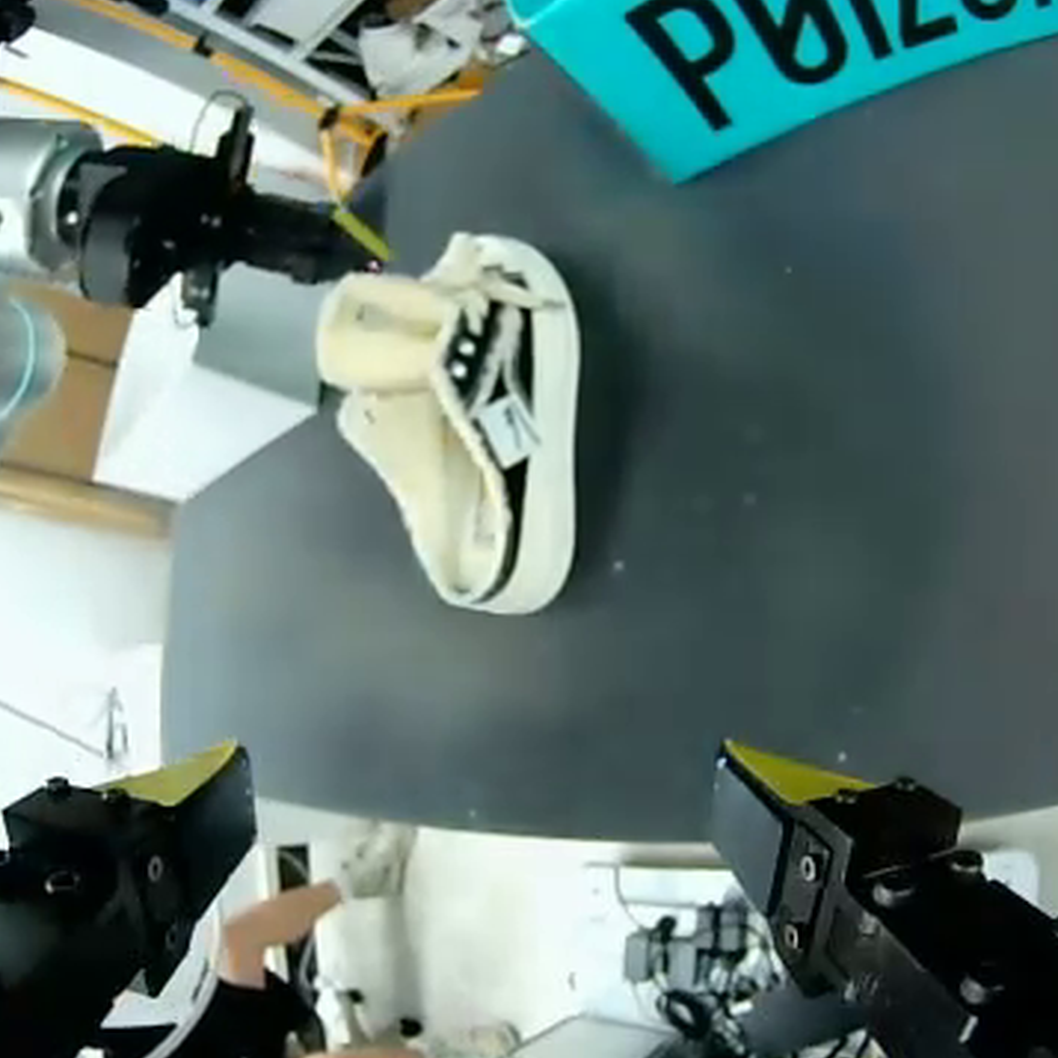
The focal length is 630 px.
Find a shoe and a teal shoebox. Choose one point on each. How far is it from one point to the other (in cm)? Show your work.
Shoe: at (454, 366), depth ≈ 32.2 cm
Teal shoebox: at (751, 28), depth ≈ 22.9 cm
Offset across the image ≈ 23.9 cm
Depth offset = 32.2 − 22.9 = 9.3 cm
Straight-line distance = √(offset across the image² + depth offset²) = √(23.9² + 9.3²) = 25.6 cm
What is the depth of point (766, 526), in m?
0.279
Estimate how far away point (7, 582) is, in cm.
122.6
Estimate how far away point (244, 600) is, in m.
0.635
